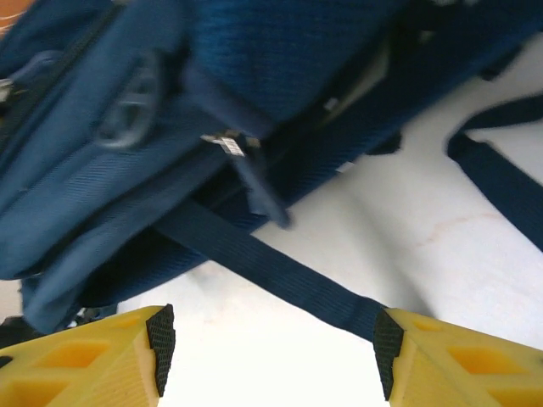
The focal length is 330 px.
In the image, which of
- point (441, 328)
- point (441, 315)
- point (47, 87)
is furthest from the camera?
point (441, 315)

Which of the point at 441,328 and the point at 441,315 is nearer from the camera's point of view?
the point at 441,328

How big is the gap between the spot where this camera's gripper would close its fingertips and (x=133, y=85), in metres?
0.09

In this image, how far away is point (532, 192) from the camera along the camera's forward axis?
167mm

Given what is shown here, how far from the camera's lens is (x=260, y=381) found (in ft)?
0.89

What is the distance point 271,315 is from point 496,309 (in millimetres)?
166

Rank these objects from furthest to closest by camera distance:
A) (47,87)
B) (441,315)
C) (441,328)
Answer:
(441,315) → (47,87) → (441,328)

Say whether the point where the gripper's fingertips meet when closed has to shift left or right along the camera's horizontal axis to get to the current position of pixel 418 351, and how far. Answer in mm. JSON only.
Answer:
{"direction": "right", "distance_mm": 29}

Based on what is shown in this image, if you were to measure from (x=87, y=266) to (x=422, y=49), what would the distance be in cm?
22.0

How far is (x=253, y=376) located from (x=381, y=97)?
0.780ft

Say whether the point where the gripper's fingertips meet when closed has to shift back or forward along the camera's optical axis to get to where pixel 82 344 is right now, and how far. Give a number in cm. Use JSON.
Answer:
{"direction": "back", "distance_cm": 2.3}

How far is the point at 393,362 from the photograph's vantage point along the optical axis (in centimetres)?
8.1

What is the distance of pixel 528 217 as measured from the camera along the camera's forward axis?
16.6 cm

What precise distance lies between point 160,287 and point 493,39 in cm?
40.8

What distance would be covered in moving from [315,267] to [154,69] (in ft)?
0.65

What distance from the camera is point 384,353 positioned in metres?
0.09

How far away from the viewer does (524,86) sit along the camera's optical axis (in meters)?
0.20

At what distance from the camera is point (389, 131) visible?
200 mm

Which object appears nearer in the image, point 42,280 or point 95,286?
point 42,280

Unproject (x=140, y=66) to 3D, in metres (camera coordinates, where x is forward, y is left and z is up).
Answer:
(0.117, 0.046, 0.048)

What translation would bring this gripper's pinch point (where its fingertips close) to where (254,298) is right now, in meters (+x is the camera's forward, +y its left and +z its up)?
(0.211, 0.016, -0.054)

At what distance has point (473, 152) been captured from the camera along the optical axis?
192 mm

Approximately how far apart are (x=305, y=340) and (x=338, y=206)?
0.11 m

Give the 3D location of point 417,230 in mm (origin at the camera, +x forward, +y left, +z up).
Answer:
(219, -97, -18)

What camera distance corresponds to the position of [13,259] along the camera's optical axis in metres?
0.16

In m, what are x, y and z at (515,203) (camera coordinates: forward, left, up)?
(0.171, -0.127, 0.000)
